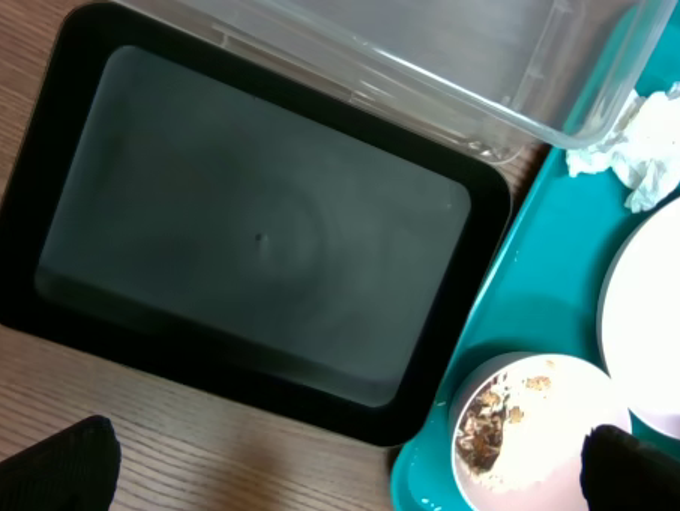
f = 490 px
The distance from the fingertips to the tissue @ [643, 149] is 12.2 inches.
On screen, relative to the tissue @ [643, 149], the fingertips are lower.
